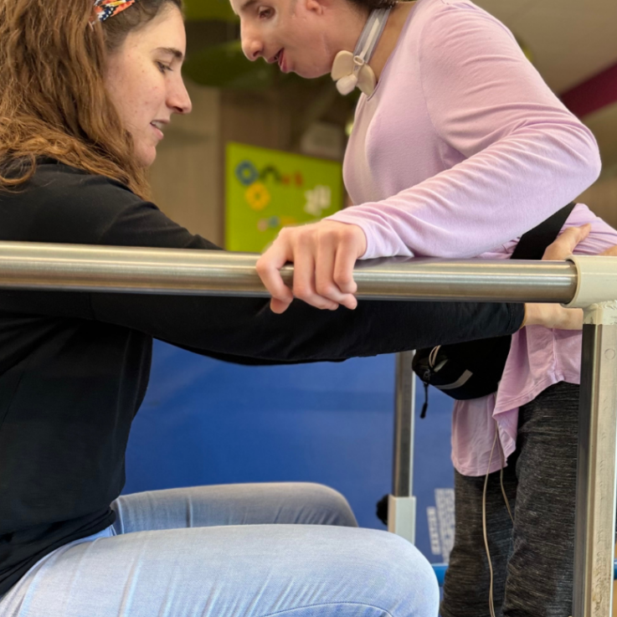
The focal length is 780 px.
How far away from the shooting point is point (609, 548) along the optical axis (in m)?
0.71

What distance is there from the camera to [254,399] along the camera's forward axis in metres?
1.91

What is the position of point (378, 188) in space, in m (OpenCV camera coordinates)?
(0.09, -0.16, 1.04)

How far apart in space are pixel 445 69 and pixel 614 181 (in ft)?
24.4

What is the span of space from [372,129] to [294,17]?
20 cm

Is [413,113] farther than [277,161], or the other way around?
[277,161]

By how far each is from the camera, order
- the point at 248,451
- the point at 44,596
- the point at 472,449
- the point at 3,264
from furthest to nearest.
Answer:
the point at 248,451, the point at 472,449, the point at 44,596, the point at 3,264

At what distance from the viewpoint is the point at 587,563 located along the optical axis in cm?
71

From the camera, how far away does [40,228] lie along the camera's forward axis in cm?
72

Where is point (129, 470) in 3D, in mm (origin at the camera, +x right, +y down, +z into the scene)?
(-429, 388, 1871)

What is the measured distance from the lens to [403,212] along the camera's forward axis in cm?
70

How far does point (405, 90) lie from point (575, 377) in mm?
397

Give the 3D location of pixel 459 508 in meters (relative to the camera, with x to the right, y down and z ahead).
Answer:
(0.23, 0.30, 1.21)

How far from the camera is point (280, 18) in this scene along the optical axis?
3.44ft

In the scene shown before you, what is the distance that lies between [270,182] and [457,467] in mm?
5019

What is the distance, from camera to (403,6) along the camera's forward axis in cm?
104

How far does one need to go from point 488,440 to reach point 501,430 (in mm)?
75

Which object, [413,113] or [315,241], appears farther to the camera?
[413,113]

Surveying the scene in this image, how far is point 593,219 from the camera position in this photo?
989 millimetres

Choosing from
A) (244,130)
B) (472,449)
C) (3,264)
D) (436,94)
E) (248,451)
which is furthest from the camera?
(244,130)

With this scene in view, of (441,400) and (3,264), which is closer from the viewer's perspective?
(3,264)

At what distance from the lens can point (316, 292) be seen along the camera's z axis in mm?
639

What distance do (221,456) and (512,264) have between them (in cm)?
135
